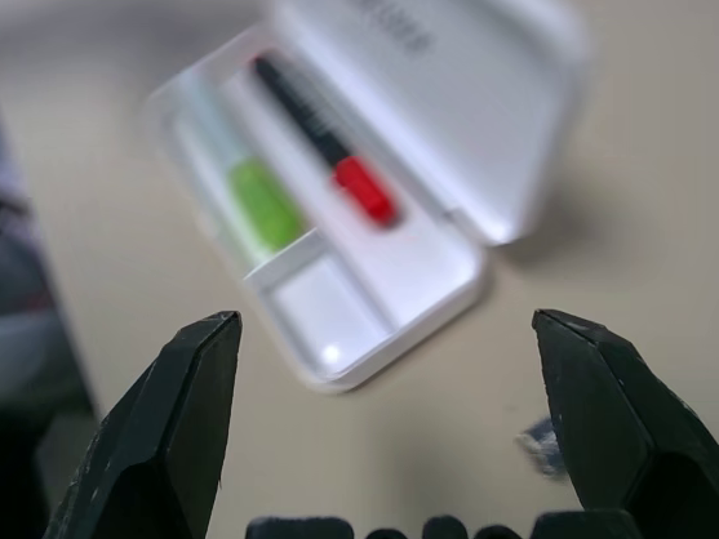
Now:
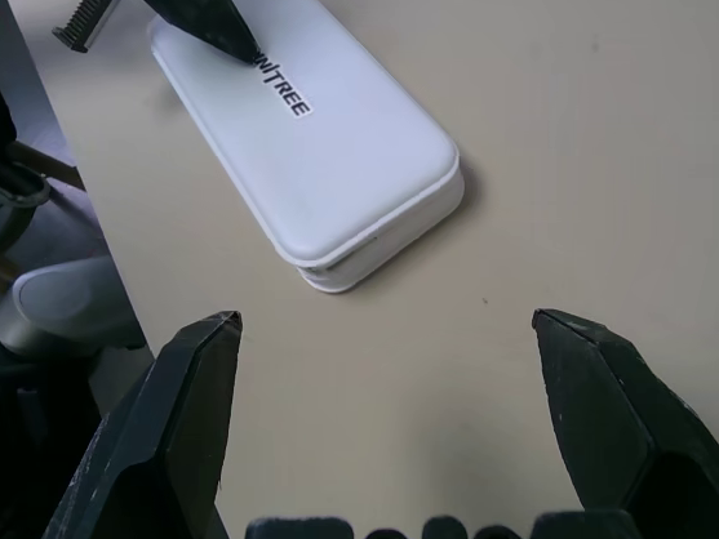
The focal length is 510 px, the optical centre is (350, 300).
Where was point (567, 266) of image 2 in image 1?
hidden
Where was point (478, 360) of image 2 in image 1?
[512, 469]
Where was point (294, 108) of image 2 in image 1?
moved
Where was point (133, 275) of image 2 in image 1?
[101, 353]
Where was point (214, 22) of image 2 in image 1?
moved
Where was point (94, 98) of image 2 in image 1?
[61, 147]
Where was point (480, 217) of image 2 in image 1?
[504, 301]
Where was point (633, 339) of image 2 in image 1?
hidden
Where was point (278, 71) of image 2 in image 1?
moved
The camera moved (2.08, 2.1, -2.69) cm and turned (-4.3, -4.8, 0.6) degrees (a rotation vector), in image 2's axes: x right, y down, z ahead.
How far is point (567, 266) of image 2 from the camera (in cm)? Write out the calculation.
Match in image 1: hidden, so can't triangulate
Estimated depth ≈ 20.4 cm
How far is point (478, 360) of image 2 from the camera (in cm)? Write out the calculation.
Match in image 1: (512, 469)
Lens distortion: small
With the camera's turn undone = (512, 469) rotated by (4.3, 4.8, -0.6) degrees = (558, 430)
Disparity in x = 558 − 478 = 80 px
Pixels from centre = 558 − 350 = 208 px
Depth = (focal length × move right − pixels from centre × move ahead) / disparity = (510 × 2.08 − 208 × (-2.69)) / 80 = (1060.8 − (-559.52)) / 80 = 1620.32 / 80 = 20.3 cm
